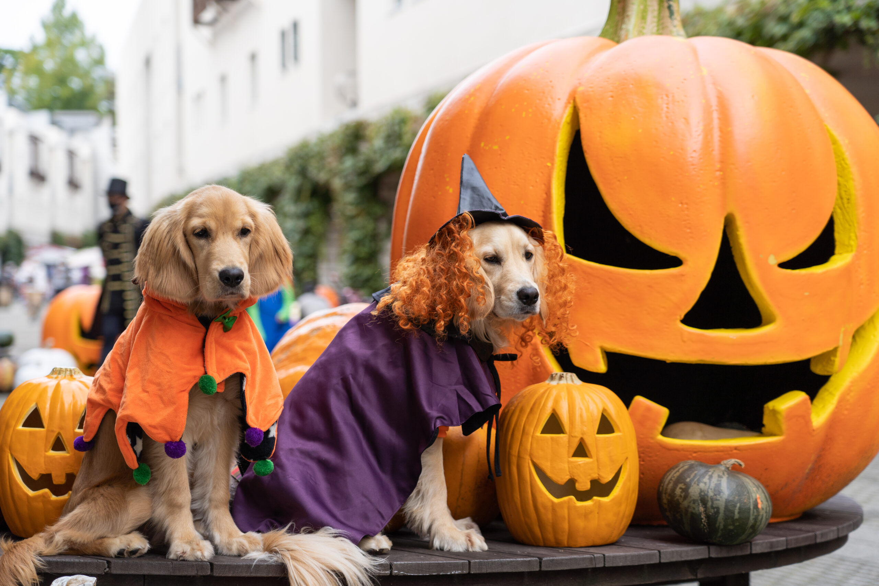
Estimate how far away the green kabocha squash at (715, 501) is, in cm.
240.0
